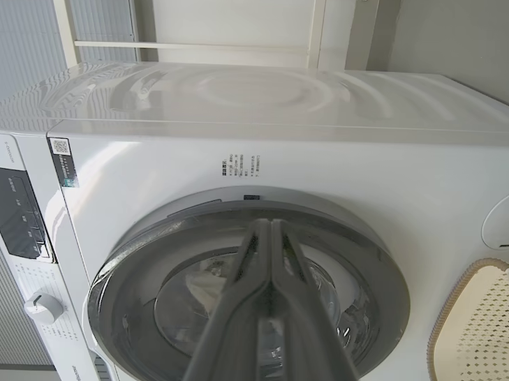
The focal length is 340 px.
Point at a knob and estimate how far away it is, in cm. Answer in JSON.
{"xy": [45, 308], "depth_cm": 50.6}
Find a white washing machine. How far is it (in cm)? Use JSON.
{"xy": [131, 159], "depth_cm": 39.3}
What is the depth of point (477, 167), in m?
0.409
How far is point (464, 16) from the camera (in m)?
0.688
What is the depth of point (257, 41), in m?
1.081
